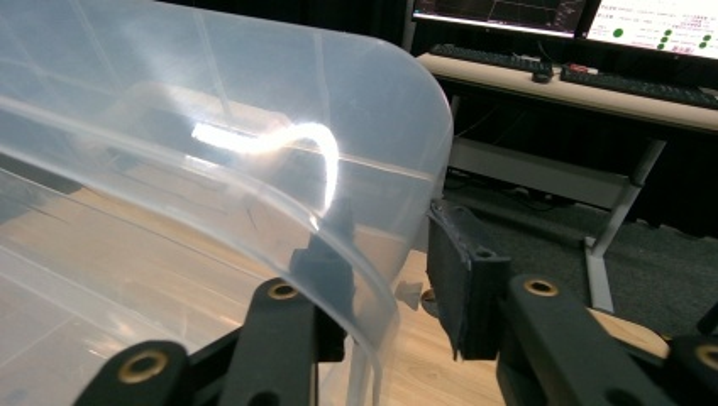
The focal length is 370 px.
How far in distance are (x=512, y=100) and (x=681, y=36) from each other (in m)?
0.658

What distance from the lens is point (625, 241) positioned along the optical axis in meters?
1.798

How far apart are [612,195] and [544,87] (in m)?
0.725

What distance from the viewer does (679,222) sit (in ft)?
6.114

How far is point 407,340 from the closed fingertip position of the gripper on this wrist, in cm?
30.7

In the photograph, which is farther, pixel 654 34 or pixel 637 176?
pixel 637 176

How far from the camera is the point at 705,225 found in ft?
6.015

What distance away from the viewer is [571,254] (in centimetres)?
163.7

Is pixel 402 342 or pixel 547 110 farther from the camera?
pixel 547 110

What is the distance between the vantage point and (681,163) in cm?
173.3

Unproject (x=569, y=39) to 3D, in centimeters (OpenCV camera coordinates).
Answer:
(74.9, -57.9, 129.5)

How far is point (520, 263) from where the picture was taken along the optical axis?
1552 millimetres

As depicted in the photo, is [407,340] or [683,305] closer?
[407,340]

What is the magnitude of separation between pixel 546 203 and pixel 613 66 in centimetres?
80.6

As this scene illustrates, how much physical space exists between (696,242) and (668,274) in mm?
447

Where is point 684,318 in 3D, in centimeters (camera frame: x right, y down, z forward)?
(123.7, 44.0, 138.6)

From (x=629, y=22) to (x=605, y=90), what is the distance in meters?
0.291

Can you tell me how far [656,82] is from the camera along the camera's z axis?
49.12 inches

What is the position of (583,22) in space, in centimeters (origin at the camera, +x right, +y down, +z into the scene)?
(77.2, -62.0, 125.4)

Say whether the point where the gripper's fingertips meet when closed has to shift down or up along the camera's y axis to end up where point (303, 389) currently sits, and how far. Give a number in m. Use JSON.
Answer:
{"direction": "down", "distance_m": 0.017}

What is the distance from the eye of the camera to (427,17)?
1442 millimetres

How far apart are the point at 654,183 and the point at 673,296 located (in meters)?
0.611

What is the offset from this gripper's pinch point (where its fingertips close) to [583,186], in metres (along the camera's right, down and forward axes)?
(0.950, -0.075, 1.447)

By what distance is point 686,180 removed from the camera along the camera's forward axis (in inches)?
69.40

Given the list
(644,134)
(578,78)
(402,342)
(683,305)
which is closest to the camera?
(402,342)

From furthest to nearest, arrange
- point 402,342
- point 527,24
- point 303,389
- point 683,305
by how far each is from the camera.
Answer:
point 683,305 > point 527,24 > point 402,342 > point 303,389
